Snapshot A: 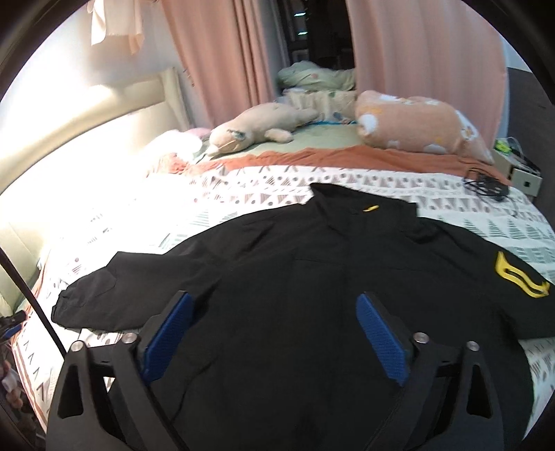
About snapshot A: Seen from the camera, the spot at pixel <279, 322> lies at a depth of 22 cm.
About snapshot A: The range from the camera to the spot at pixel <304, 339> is 20 cm.
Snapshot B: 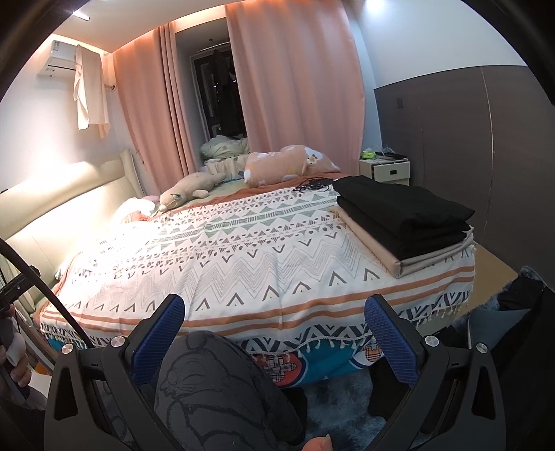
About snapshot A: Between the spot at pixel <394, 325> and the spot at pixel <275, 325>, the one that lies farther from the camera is the spot at pixel <275, 325>.
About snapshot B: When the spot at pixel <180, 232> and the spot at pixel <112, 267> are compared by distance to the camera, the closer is the spot at pixel <112, 267>.
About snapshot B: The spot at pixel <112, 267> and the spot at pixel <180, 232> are 30 cm apart.
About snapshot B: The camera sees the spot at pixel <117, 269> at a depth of 58 cm.
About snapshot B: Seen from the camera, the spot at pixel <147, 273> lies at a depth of 53 cm.
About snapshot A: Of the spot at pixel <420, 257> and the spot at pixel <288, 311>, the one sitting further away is the spot at pixel <420, 257>.
